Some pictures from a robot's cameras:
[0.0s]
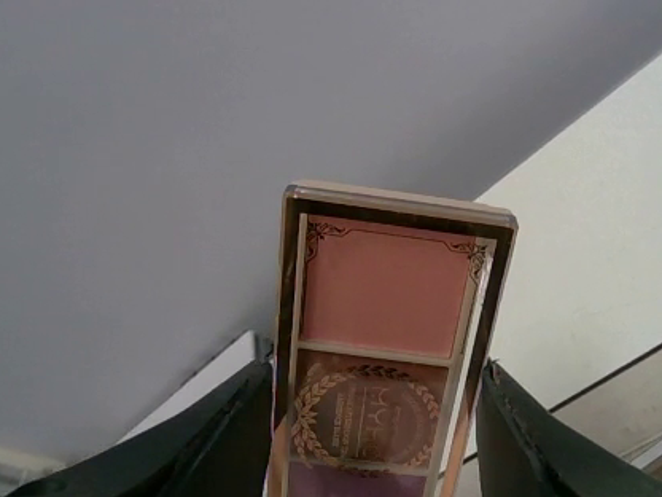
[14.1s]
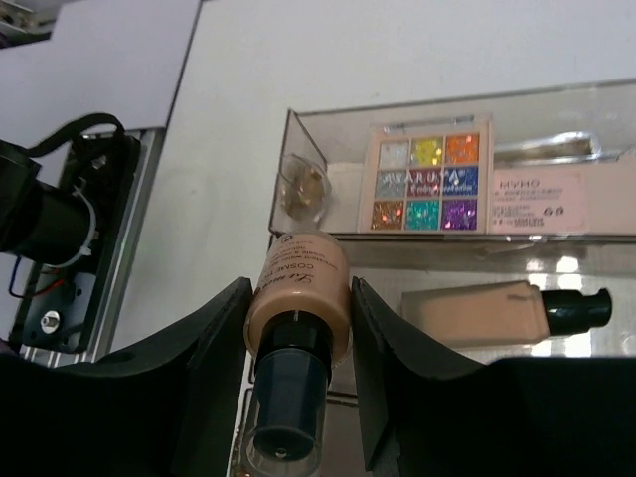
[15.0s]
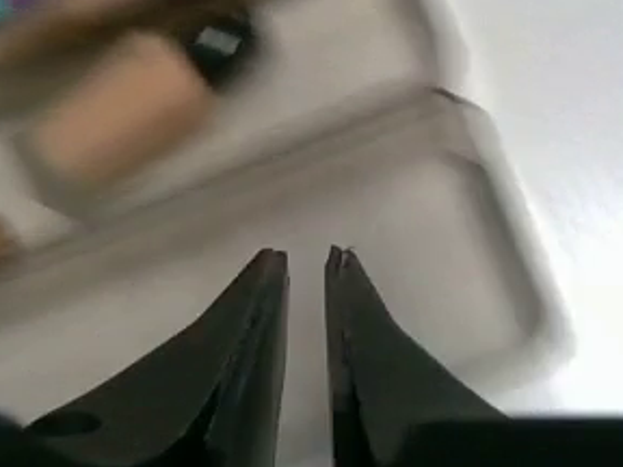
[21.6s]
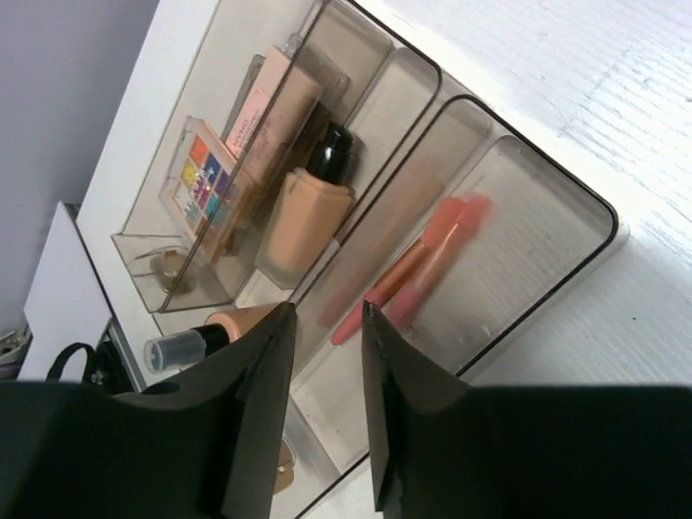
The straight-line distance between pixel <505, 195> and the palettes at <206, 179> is 0.18 metres.
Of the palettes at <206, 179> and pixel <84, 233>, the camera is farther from pixel <84, 233>.
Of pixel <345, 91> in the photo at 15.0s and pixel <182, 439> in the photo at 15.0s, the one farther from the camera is pixel <345, 91> in the photo at 15.0s.
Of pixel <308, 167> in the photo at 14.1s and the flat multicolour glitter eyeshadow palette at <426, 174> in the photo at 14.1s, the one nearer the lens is the flat multicolour glitter eyeshadow palette at <426, 174> in the photo at 14.1s.
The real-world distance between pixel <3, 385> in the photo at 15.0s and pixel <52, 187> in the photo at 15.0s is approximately 0.08 metres.
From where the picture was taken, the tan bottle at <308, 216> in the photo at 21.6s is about 0.24 metres away.
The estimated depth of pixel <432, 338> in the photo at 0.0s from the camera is 0.13 metres.
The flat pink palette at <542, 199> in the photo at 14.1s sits 0.20 metres from the camera.
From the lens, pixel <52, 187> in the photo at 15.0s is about 0.33 metres away.
